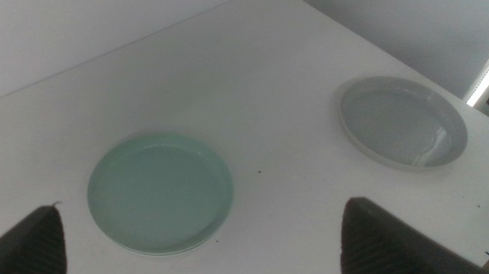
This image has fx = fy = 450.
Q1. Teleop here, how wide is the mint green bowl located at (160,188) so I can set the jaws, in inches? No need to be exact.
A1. Looks like 7 in.

